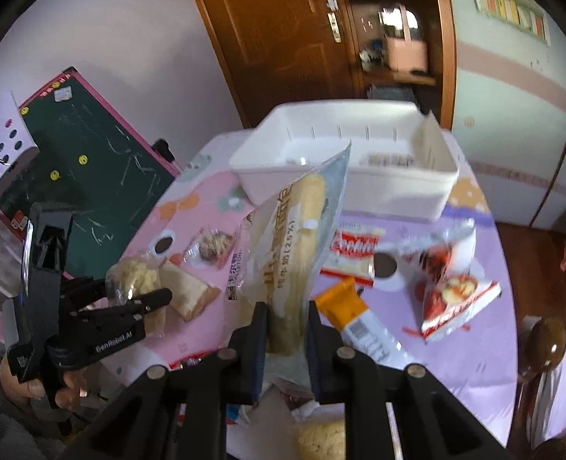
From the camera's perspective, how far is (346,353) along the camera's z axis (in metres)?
0.069

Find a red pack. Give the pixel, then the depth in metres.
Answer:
(453, 290), 0.167 metres

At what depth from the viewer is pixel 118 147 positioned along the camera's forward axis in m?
0.584

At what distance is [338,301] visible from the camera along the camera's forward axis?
22.8 centimetres

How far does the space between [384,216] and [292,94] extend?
1.434m

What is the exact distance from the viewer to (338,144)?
46.0 cm

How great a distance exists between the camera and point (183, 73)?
3.394 feet

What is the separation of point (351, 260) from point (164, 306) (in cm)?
21.0

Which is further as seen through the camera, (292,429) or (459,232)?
(459,232)

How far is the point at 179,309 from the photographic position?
274 mm

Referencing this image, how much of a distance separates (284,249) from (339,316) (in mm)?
144

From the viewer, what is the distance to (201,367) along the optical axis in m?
0.064

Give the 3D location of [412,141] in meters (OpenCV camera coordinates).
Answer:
(0.266, -0.188, 0.407)

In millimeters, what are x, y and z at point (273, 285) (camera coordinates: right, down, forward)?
(-4, 26, 108)

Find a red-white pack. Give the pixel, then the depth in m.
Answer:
(355,252), 0.264 m

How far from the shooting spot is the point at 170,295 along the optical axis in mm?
210

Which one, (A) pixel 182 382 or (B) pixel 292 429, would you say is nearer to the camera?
(A) pixel 182 382

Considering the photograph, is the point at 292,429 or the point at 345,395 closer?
the point at 345,395

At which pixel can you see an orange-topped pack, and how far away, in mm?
(357, 317), 210 mm

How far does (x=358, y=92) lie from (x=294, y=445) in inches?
64.06
